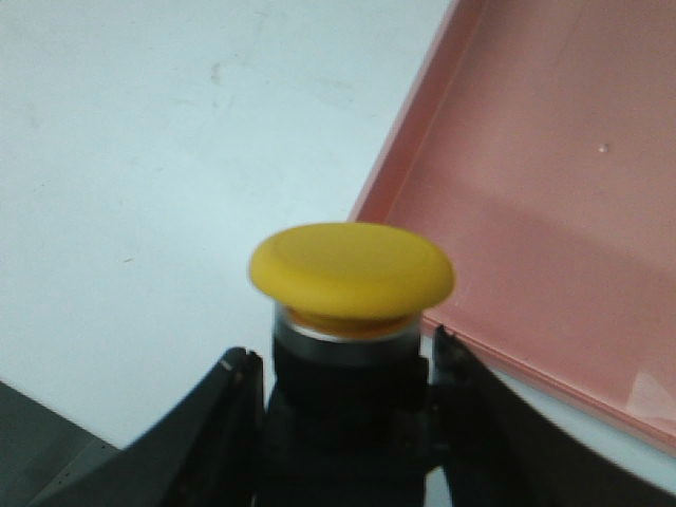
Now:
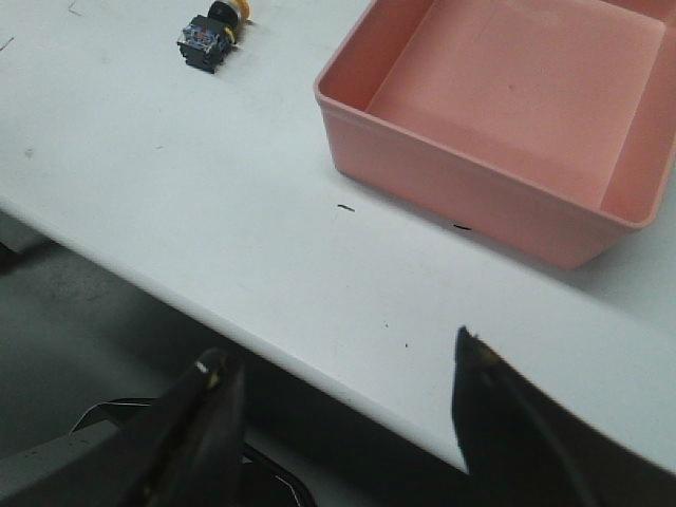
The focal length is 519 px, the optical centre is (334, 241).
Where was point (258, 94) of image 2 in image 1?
[248, 168]
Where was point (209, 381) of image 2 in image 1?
on the gripper
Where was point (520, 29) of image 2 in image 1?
[624, 39]
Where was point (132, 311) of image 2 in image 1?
hidden
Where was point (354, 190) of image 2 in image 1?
hidden
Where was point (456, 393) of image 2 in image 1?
on the gripper
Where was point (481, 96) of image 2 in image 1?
[562, 164]
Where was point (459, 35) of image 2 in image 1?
[533, 55]
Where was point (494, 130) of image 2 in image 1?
[581, 221]
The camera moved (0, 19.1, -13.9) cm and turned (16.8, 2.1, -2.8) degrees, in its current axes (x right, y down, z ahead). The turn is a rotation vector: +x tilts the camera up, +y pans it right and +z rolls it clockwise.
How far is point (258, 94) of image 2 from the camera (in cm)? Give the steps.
In image 1: (248, 168)
Lens distortion: small
With the camera's turn undone = (248, 168) rotated by (-16.8, -2.1, 2.8) degrees = (228, 317)
Shift in y = 317 - 94 = 223 px
Pixels from centre = 317 - 241 = 76 px
Depth = (focal length * move down - pixels from centre * move ahead) / shift = (519 * 19.1 - 76 * (-13.9)) / 223 = (9912.9 - (-1056.4)) / 223 = 10969.3 / 223 = 49.2 cm
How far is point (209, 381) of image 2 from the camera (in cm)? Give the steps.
In image 1: it moves with the camera, so can't triangulate
Estimated depth ≈ 9.5 cm
